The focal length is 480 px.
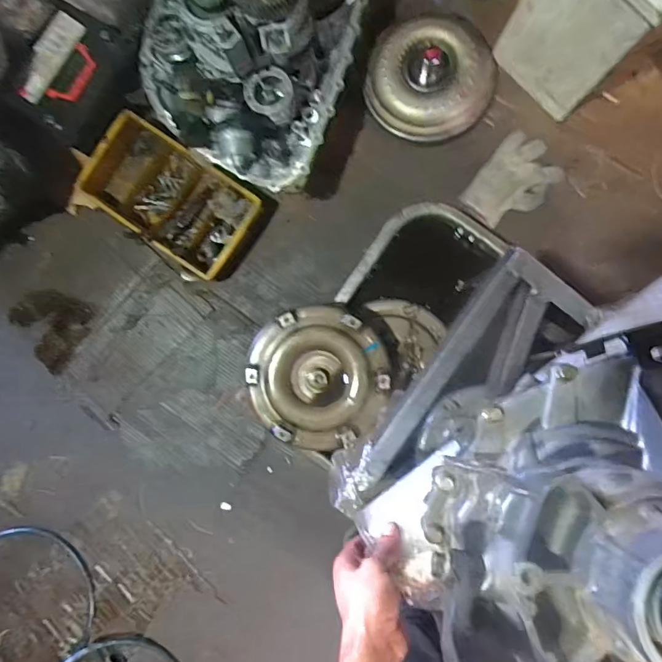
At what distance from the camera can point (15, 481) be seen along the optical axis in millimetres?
1145

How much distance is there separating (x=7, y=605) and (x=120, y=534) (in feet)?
1.22

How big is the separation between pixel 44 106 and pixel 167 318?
494mm

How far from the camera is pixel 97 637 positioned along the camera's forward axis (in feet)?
3.70

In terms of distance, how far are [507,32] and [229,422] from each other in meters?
0.99

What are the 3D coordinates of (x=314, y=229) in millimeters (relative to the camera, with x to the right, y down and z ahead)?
(-36, -223, 1053)

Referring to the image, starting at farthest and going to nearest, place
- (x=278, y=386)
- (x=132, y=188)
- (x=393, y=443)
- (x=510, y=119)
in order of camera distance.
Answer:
(x=132, y=188), (x=510, y=119), (x=278, y=386), (x=393, y=443)

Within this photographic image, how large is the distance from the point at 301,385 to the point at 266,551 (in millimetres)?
459

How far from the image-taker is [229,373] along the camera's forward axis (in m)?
1.07

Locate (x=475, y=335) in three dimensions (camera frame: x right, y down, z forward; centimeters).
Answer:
(18.4, 0.6, 61.2)

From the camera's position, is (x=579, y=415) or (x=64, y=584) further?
(x=64, y=584)

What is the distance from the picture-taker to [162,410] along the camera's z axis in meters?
1.09

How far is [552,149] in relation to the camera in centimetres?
101.1

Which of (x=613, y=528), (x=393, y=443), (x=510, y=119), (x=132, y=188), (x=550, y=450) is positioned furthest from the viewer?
(x=132, y=188)

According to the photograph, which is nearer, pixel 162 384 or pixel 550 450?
pixel 550 450

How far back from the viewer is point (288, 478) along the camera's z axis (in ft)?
3.42

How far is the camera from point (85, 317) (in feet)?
3.76

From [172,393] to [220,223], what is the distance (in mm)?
399

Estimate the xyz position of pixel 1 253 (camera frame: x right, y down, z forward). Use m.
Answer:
(-0.806, -0.189, 1.174)

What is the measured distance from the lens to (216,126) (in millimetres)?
874

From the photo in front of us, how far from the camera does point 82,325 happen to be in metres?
1.14

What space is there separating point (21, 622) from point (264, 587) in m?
0.59

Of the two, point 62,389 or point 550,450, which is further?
point 62,389
